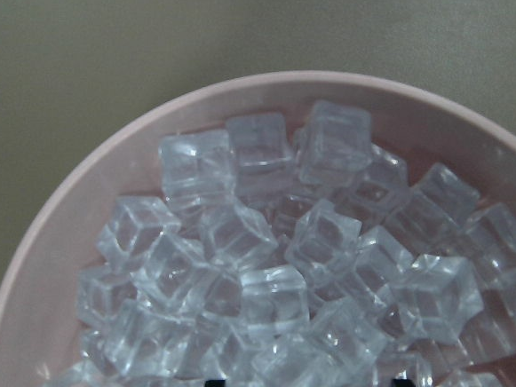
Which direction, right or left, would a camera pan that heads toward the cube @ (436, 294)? right
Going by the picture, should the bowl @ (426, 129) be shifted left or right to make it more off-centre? right
